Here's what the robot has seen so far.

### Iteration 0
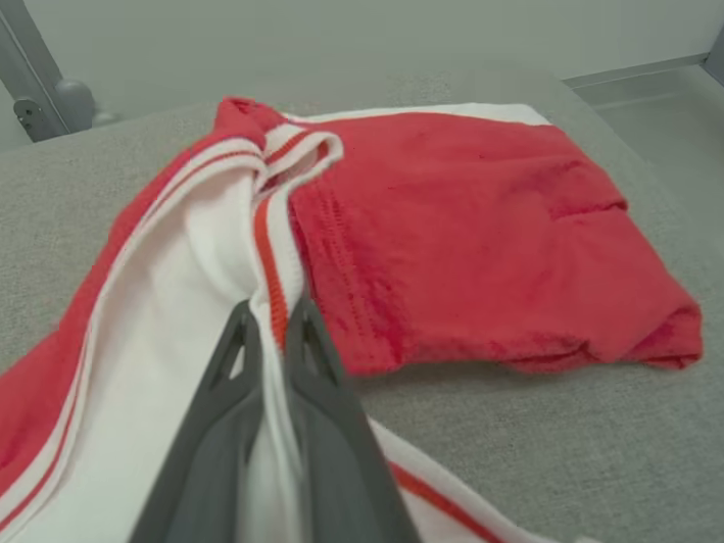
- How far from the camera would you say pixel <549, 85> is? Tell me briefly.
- Estimated at 36.1 cm.
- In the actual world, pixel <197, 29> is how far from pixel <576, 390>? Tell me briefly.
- I get 54.3 cm.

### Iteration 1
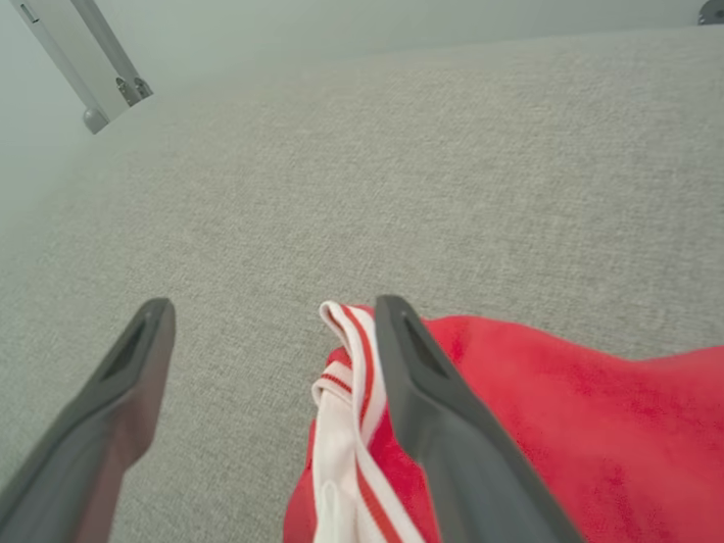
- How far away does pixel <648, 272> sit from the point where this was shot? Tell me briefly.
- About 21.3 cm from the camera.
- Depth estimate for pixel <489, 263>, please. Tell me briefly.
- Pixel <489, 263> sits about 23.8 cm away.
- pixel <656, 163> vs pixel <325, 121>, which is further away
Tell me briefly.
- Pixel <325, 121> is the farther one.

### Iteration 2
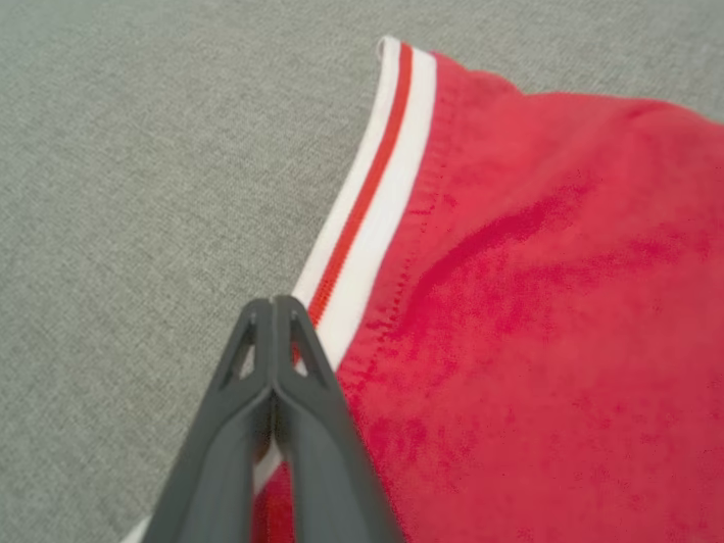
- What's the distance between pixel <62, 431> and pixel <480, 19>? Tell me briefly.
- 22.0 cm
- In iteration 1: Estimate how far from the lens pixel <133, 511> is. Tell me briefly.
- Around 20.0 cm.
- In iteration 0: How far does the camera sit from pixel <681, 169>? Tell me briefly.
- Roughly 81.4 cm.
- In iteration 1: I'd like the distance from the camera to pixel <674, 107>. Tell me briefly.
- Pixel <674, 107> sits about 27.4 cm away.
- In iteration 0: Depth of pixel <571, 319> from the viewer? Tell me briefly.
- 20.0 cm, roughly.
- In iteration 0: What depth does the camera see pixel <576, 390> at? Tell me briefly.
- That's 22.6 cm.
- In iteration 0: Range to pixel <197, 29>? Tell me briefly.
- Maybe 55.7 cm.
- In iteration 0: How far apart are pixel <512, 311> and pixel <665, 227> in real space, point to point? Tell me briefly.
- approx 12.8 cm
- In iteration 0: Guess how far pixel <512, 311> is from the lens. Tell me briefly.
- 20.4 cm, roughly.
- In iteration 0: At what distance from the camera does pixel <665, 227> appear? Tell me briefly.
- Roughly 28.4 cm.
